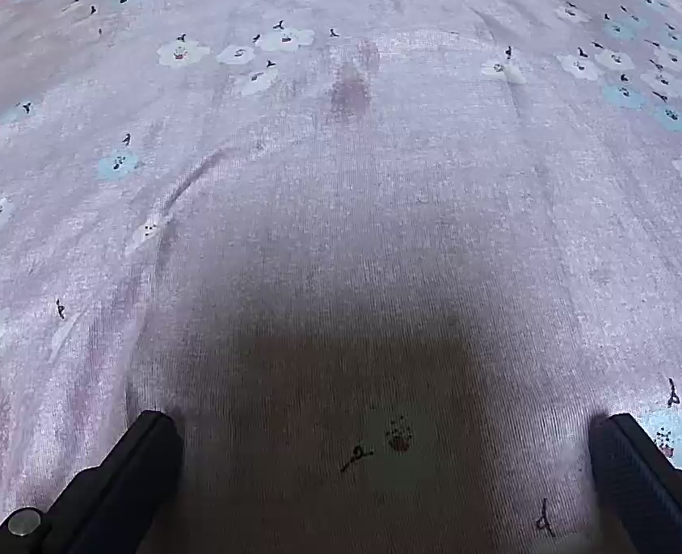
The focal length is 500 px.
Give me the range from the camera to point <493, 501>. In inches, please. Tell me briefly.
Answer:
Depth: 4.0 inches.
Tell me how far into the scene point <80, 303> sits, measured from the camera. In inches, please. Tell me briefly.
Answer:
About 5.5 inches from the camera.
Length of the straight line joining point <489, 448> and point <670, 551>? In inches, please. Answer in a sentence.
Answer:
The distance is about 2.0 inches.
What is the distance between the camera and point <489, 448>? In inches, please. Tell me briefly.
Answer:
Approximately 4.3 inches.
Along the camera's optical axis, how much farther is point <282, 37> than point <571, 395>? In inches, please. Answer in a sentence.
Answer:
My estimate is 3.8 inches.
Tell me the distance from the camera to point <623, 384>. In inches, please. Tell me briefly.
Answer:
Maybe 4.4 inches.
